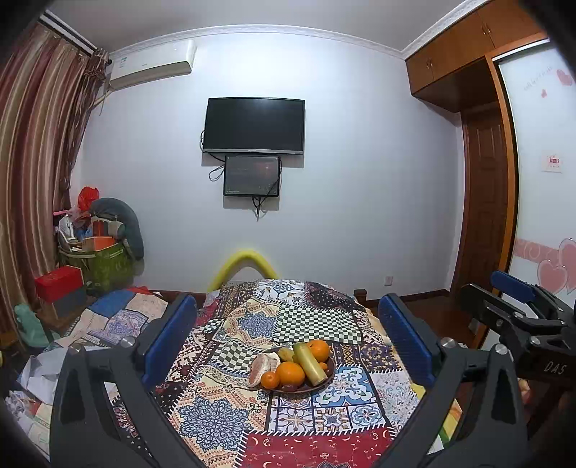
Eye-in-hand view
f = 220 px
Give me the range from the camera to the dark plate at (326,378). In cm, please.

around 37.3 cm

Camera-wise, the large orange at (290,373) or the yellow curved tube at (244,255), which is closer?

the large orange

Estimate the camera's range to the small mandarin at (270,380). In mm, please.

around 358 mm

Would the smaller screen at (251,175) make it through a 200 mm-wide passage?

no

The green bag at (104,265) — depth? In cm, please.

around 112.9 cm

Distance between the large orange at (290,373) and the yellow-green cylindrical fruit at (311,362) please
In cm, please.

around 5.3 cm

